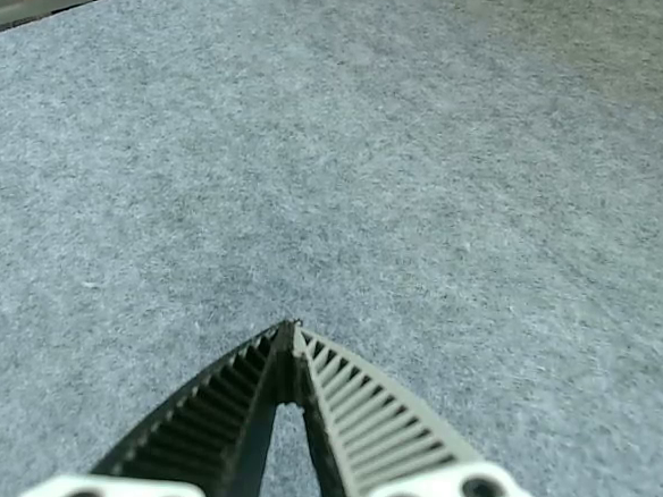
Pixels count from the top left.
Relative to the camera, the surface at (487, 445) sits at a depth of 7.3 inches.
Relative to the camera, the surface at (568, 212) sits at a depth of 10.0 inches.
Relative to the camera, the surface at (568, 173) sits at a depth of 10.6 inches.
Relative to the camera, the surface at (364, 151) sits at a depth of 10.8 inches.
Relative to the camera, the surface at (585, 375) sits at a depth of 8.0 inches.
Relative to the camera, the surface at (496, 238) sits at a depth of 9.5 inches.
